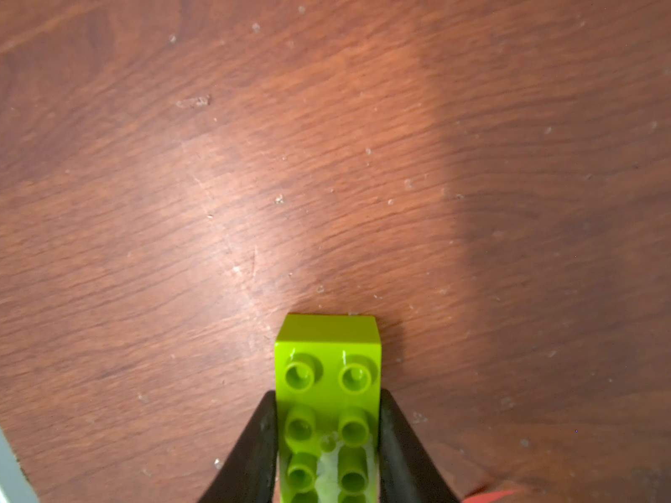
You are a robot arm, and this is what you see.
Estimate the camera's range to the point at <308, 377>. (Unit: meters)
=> 0.084 m
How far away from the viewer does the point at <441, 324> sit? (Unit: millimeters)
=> 100 mm
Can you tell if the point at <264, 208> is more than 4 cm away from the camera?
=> Yes
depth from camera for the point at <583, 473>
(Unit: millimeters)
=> 112 mm
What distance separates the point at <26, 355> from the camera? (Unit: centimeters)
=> 10.7 cm
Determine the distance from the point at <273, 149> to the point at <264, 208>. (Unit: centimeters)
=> 1.8 cm
